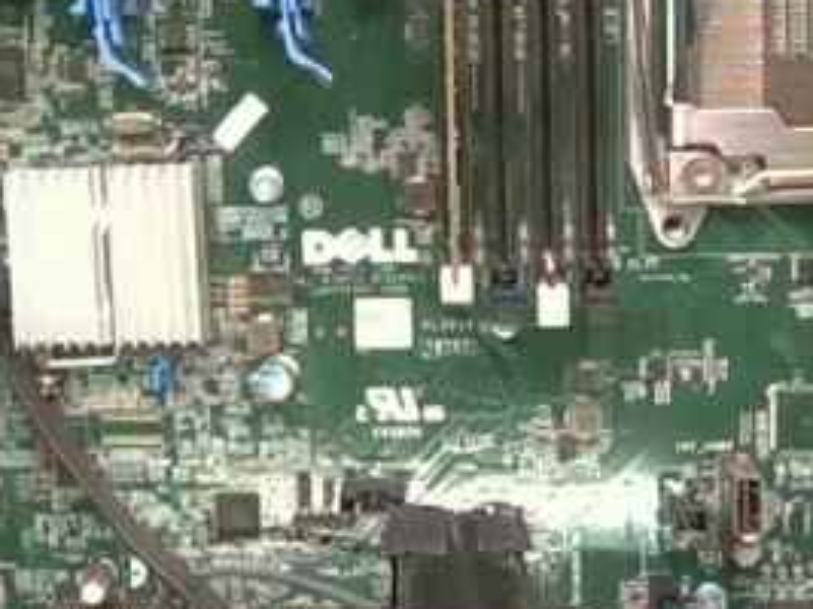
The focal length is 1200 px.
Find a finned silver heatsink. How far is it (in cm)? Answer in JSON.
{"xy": [108, 239], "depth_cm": 27.5}
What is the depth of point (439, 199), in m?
0.28
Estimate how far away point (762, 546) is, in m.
0.28
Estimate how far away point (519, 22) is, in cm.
27.2
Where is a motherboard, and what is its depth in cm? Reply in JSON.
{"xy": [567, 77], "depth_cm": 27.2}
